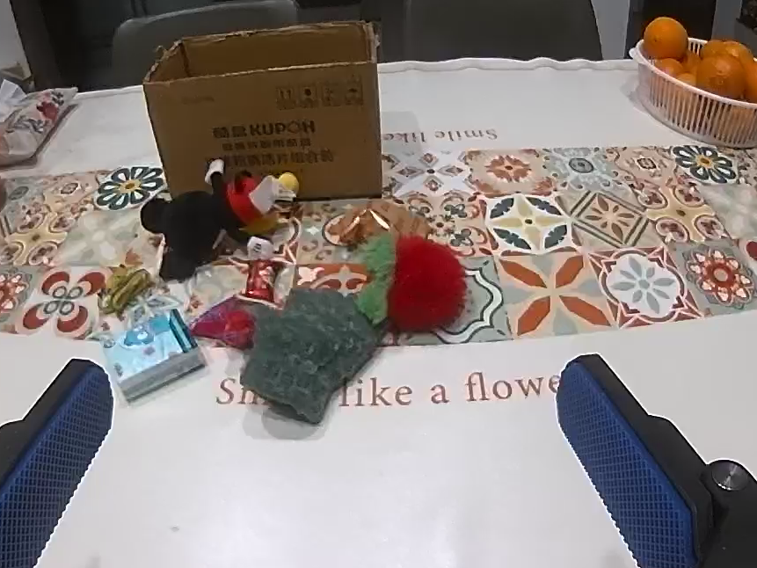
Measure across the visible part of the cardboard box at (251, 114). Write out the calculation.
Real size ≈ 22.9 cm
Opposite edges: (150, 120), (378, 108)
Size in the image = √((378 − 150)² + (120 − 108)²) = 228 px
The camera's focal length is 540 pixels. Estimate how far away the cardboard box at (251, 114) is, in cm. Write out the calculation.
Distance from the camera = focal length × real size / size in the image = 540 × 22.9 / 228 = 54.2 cm
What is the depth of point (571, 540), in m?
0.267
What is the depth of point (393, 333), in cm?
42.5
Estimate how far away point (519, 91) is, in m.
0.769
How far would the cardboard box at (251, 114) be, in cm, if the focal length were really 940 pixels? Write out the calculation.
Distance from the camera = focal length × real size / size in the image = 940 × 22.9 / 228 = 94.4 cm
